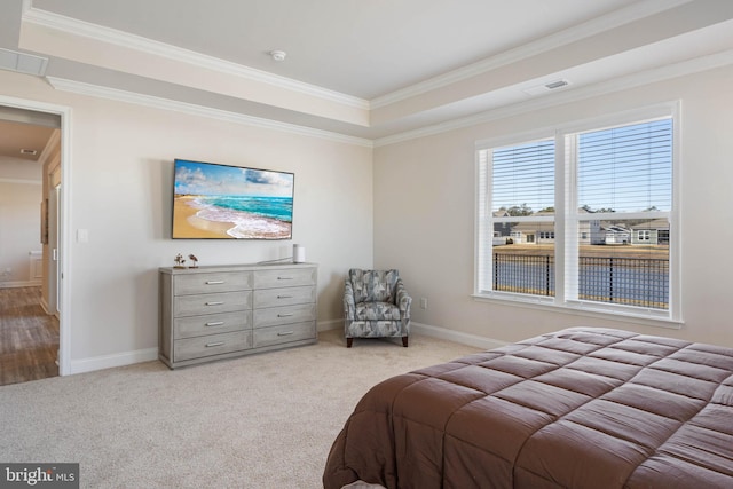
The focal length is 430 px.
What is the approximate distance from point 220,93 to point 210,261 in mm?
1729

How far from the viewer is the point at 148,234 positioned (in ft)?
13.9

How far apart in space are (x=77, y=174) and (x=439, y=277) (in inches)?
152

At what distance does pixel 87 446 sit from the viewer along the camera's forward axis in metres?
2.52

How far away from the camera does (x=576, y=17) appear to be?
3158mm

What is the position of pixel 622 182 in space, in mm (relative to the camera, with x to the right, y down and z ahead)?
(2230, -539, 3740)

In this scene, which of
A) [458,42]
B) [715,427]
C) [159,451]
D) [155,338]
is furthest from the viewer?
[155,338]

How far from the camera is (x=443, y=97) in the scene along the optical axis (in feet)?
14.3

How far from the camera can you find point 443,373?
1832 millimetres

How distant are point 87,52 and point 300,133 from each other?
2.39 m

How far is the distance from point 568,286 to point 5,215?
11071mm

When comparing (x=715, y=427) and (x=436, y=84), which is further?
(x=436, y=84)

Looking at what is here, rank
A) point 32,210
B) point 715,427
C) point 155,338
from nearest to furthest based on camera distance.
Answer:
point 715,427
point 155,338
point 32,210

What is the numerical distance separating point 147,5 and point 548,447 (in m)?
3.54

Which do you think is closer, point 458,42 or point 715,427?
point 715,427

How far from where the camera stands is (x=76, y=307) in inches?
152

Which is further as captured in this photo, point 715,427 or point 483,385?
point 483,385

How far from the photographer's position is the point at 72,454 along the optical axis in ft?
7.95

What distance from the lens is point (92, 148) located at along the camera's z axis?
154 inches

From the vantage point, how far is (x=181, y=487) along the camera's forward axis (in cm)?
211

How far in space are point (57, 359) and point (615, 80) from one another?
5752 mm

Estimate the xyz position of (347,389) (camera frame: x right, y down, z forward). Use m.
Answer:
(-0.15, 1.18, 3.48)

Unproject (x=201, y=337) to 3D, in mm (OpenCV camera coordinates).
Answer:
(-1569, 879, 4070)
